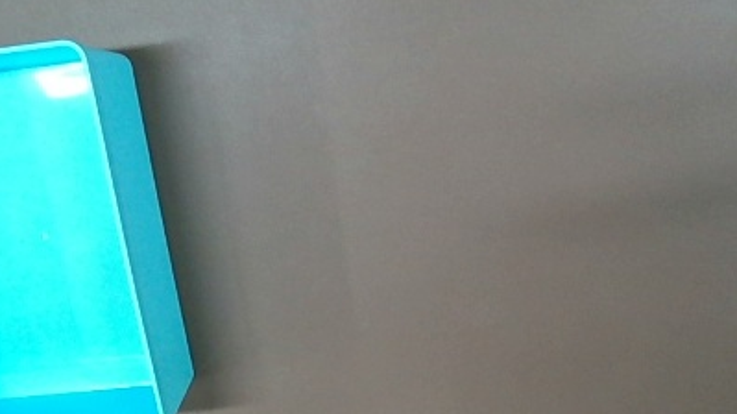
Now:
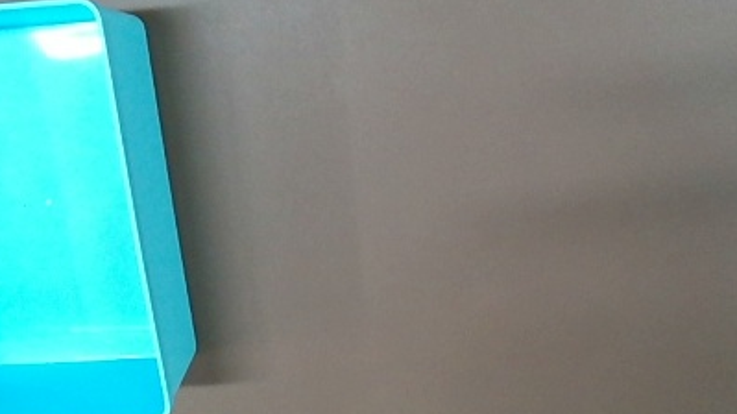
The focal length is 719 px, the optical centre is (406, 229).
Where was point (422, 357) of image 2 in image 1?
[414, 374]
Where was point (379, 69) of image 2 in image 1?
[359, 94]
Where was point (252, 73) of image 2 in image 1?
[236, 103]
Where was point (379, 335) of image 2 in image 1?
[372, 354]
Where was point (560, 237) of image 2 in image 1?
[544, 250]
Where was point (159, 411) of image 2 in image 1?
out of view
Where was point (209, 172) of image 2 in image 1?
[199, 202]
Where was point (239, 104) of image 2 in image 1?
[225, 134]
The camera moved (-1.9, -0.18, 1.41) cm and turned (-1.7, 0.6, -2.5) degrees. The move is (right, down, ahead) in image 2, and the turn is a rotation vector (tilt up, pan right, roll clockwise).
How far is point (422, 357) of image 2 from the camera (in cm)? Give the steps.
In image 1: (414, 374)
Lens distortion: small
Corrected for the turn = (414, 374) rotated by (1.7, -0.6, 2.5) degrees = (401, 352)
Shift in x = 401 - 422 = -21 px
Pixels from centre = 401 - 406 = -5 px
Depth = (focal length · move right - pixels from centre · move ahead) / shift = (719 · (-1.9) - (-5) · 1.41) / (-21) = (-1366.1 - (-7.05)) / (-21) = -1359.05 / (-21) = 64.7 cm
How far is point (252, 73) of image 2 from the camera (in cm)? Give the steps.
In image 1: (236, 103)
Lens distortion: small
Corrected for the turn = (236, 103) rotated by (1.7, -0.6, 2.5) degrees = (233, 73)
Shift in x = 233 - 252 = -19 px
Pixels from centre = 233 - 406 = -173 px
Depth = (focal length · move right - pixels from centre · move ahead) / shift = (719 · (-1.9) - (-173) · 1.41) / (-19) = (-1366.1 - (-243.93)) / (-19) = -1122.17 / (-19) = 59.1 cm
